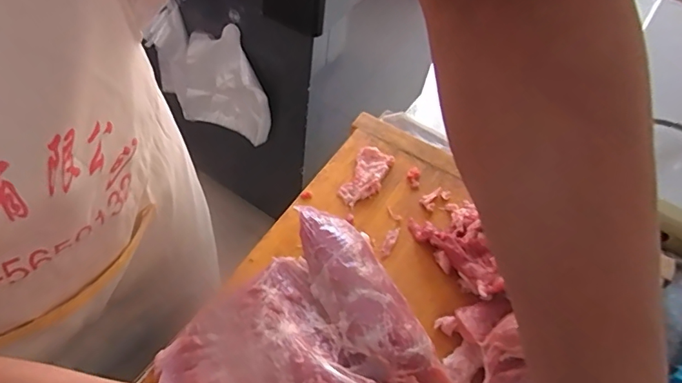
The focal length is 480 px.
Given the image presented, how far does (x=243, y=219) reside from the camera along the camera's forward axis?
1.53 meters

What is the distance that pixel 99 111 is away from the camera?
0.922 ft

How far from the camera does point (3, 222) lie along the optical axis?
0.787ft

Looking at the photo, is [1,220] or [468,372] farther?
[468,372]

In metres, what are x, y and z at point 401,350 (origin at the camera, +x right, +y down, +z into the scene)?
(0.044, 0.119, 0.364)

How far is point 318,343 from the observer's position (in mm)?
370

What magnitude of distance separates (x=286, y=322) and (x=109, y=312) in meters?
0.22

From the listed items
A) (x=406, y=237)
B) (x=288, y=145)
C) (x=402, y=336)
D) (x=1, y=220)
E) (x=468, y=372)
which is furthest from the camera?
(x=288, y=145)

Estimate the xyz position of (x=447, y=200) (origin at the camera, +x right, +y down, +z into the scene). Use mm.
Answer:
(114, 10, 537)

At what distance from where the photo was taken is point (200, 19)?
1.03m

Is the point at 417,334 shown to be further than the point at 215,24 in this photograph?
No

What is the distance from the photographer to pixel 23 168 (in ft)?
0.76

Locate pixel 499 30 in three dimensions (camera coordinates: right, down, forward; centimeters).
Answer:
(6.9, -7.1, 22.1)

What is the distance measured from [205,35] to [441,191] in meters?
0.69

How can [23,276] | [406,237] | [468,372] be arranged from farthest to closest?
[406,237] > [468,372] > [23,276]

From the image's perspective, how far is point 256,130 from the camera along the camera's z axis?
109.2 centimetres

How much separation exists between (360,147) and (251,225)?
1031mm

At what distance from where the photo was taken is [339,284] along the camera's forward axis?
396mm

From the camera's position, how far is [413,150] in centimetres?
58.0

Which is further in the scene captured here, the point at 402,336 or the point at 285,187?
the point at 285,187

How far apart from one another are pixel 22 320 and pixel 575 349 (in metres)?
0.37

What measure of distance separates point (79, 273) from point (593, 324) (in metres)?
0.35

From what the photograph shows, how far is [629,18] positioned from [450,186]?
0.34m
